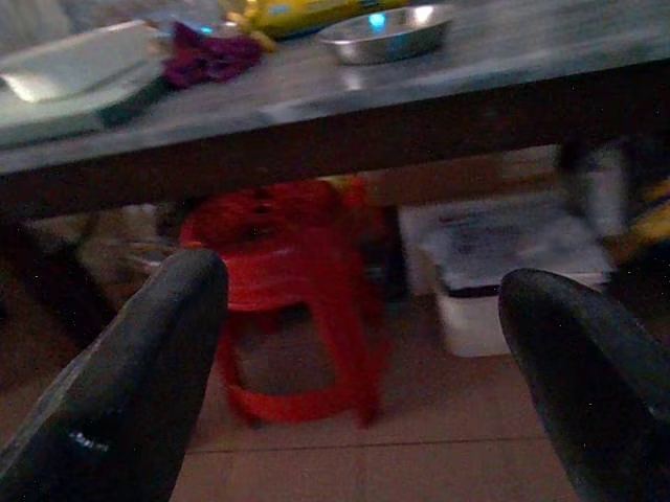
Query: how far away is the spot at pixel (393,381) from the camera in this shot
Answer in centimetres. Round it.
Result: ~94 cm
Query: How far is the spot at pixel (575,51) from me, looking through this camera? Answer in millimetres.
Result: ~344 mm
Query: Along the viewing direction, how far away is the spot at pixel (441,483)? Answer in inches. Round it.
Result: ~30 in
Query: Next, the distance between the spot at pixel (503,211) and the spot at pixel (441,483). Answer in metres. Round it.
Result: ~0.56 m
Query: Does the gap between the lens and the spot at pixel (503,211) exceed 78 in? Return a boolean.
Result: false
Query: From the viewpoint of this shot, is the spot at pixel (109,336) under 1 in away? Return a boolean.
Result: false
